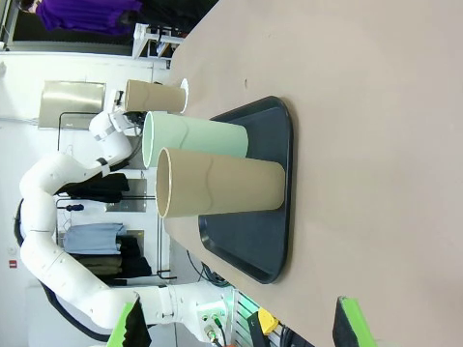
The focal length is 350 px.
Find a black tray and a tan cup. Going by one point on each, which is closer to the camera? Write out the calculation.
Black tray: at (248, 240), depth ≈ 55.3 cm
Tan cup: at (197, 184), depth ≈ 39.2 cm
Comparison: 39.2 < 55.3
Closer: tan cup
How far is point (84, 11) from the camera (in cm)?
191.3
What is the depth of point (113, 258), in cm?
390.5
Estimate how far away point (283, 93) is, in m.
0.461
